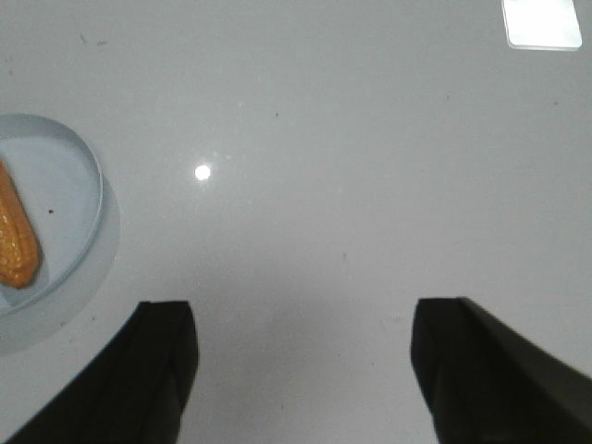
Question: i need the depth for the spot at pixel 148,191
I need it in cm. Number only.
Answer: 39.7

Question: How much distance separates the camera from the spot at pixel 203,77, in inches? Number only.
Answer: 17.8

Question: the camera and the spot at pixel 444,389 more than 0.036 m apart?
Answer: Yes.

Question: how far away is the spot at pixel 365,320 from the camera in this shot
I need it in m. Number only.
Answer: 0.347

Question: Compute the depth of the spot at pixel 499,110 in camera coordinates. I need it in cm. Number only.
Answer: 42.9

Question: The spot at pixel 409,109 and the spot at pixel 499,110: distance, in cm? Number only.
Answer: 8.3

